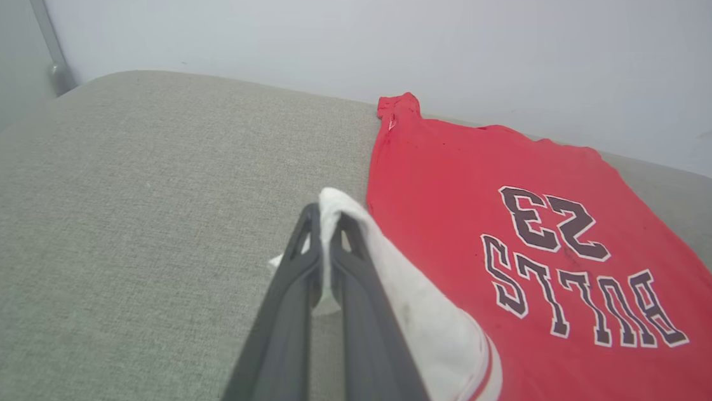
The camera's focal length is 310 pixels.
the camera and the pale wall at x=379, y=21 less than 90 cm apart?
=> Yes.
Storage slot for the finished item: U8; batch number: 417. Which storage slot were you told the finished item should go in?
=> The finished item should go in slot U8.
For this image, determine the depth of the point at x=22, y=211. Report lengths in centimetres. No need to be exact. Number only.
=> 21
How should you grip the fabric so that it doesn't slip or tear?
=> Pinch it firmly, pull gently
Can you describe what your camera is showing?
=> A gripper is holding white fabric next to a red jersey marked with the number 23, on a grey surface in front of a pale wall.
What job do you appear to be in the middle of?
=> Handling or folding clothes
